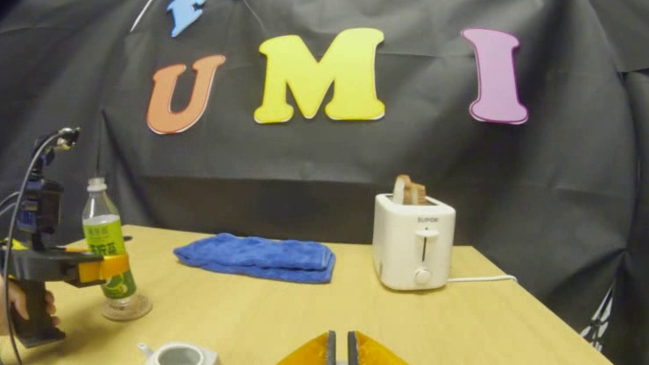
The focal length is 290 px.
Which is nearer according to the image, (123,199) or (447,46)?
(447,46)

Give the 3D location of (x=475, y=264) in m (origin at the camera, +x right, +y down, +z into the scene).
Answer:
(0.345, 0.208, 0.548)

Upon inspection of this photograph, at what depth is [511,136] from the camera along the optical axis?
1.904ft

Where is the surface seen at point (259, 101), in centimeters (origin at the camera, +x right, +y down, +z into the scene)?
(-19.0, -27.1, 77.1)

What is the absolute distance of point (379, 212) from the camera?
0.577 meters

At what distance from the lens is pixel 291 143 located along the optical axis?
0.747 m

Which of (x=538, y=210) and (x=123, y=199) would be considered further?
(x=123, y=199)

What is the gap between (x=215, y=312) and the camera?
363 mm

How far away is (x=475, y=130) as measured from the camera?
0.604m

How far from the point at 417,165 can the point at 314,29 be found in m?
0.548

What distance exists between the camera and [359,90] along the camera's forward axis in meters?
0.694

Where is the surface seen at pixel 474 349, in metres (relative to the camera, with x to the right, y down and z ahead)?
(0.183, 0.230, 0.249)

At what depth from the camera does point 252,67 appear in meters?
0.779

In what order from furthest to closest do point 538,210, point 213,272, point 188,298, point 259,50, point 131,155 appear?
point 131,155, point 259,50, point 538,210, point 213,272, point 188,298

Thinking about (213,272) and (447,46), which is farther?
(447,46)

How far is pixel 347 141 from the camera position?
2.322 ft

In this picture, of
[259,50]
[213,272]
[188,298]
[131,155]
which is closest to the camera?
[188,298]

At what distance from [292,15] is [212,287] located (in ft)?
2.898

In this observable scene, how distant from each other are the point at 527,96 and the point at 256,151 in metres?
0.756

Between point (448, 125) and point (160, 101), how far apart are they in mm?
951

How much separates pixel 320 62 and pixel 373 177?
0.395 m

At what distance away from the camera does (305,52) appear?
734mm

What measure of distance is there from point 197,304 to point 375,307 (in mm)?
290
